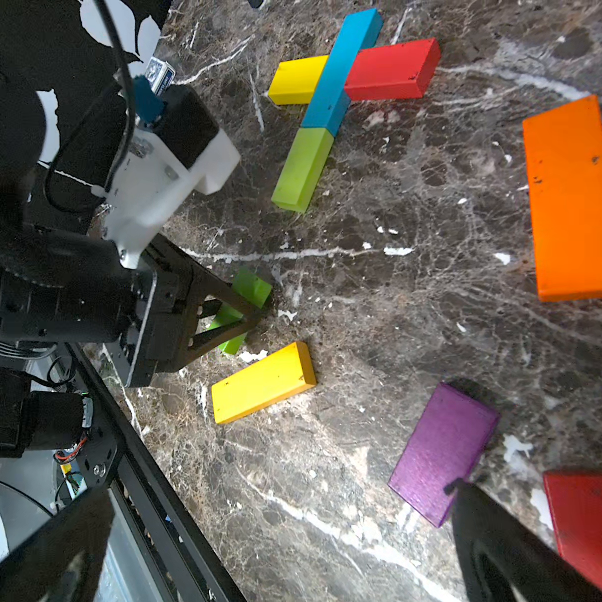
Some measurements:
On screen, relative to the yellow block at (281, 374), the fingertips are lower.
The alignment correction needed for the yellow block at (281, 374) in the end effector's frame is 0.3 centimeters to the right and 5.7 centimeters down.
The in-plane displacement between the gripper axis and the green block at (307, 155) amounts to 2.4 centimeters to the right and 7.0 centimeters up.
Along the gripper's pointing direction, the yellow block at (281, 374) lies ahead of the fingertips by 13.1 centimeters.
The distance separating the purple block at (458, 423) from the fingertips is 11.2 centimeters.
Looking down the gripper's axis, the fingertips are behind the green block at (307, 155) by 22.9 centimeters.
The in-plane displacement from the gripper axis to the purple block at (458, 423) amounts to 8.8 centimeters to the right and 3.2 centimeters down.
